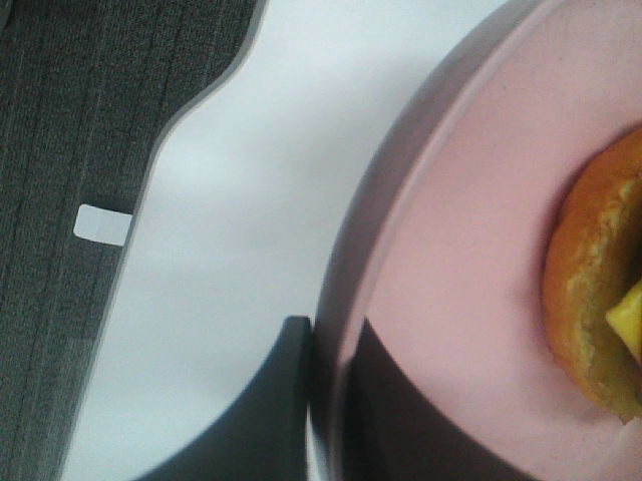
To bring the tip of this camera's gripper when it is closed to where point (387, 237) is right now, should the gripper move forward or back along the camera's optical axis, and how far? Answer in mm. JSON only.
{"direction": "back", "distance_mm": 35}

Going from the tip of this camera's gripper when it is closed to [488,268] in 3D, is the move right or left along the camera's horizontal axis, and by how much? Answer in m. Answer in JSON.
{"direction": "right", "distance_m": 0.045}

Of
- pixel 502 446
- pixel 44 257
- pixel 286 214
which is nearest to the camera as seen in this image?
pixel 502 446

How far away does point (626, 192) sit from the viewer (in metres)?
0.13

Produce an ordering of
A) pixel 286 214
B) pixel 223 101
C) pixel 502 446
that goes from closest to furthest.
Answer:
pixel 502 446
pixel 223 101
pixel 286 214

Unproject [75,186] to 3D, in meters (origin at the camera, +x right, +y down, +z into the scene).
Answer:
(-0.484, -0.070, 0.998)

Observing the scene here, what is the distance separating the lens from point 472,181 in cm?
12.1

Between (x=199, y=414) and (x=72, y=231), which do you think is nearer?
(x=199, y=414)

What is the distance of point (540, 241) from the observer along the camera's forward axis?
0.14 metres

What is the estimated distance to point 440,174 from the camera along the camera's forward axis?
4.52 inches

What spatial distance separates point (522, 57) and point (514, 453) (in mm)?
112

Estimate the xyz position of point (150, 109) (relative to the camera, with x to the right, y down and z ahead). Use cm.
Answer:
(-33.5, -22.2, 99.5)

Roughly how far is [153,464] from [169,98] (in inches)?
33.74

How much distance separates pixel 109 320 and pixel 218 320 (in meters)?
0.05

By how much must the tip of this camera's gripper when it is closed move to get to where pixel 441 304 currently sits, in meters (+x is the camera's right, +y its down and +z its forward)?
(0.031, -0.010, 0.008)

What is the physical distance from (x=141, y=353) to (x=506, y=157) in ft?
0.63

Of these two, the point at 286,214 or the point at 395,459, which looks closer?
the point at 395,459

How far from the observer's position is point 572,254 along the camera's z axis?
0.14 metres

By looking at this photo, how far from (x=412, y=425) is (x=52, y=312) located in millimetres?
1152

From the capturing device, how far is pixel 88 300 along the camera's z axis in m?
1.07

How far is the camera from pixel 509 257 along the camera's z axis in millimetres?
138

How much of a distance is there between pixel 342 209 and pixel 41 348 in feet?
3.45

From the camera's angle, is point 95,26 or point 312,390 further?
point 95,26

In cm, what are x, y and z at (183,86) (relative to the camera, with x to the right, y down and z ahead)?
(-27.4, -27.0, 100.2)

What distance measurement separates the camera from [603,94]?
0.422 ft

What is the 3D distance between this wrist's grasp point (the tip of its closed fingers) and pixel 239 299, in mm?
136

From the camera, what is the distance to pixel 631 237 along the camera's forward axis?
13.5cm
